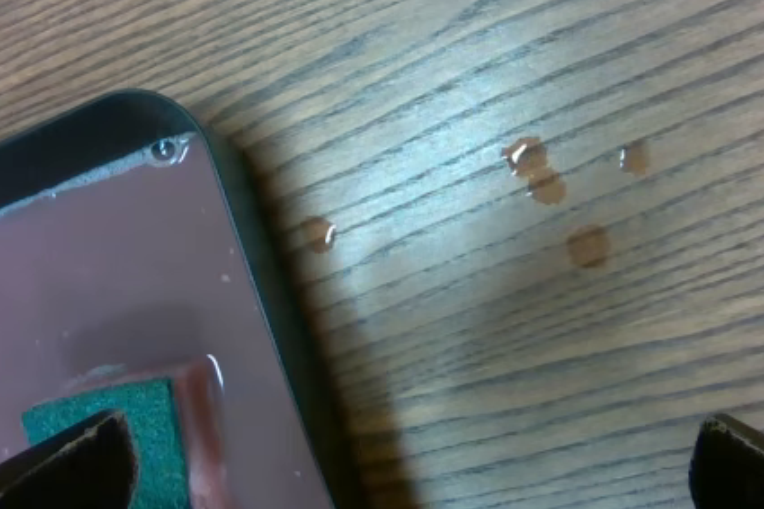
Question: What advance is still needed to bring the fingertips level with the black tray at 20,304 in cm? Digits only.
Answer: 11.0

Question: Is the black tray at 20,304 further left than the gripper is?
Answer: yes

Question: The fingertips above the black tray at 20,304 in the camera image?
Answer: no

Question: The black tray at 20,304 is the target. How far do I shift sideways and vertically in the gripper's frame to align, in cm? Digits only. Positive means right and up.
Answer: -14.4, -4.3

